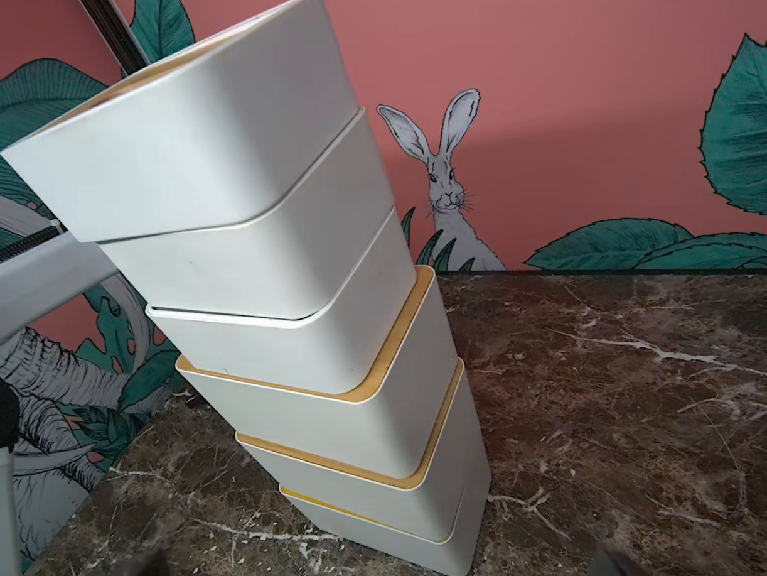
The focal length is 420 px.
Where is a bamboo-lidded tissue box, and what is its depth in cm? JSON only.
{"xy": [197, 141], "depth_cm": 17.3}
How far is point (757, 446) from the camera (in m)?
0.424
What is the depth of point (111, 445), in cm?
80.9
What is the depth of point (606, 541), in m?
0.415
